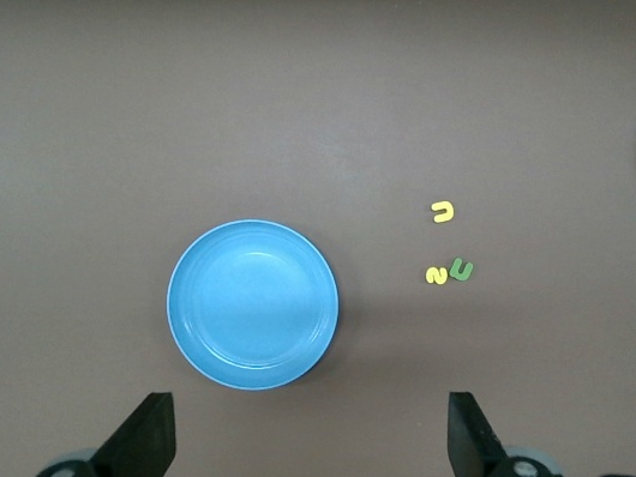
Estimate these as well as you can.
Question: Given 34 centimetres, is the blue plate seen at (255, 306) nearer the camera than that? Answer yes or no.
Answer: no

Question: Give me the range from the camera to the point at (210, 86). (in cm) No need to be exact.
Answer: Roughly 56 centimetres.

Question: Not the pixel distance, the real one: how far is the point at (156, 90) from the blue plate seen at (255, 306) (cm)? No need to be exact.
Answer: Close to 29 centimetres.

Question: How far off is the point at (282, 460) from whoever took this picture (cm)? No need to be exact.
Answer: Around 57 centimetres.

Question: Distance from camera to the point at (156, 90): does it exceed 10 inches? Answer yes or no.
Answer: yes

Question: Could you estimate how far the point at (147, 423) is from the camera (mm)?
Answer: It's about 134 millimetres away.

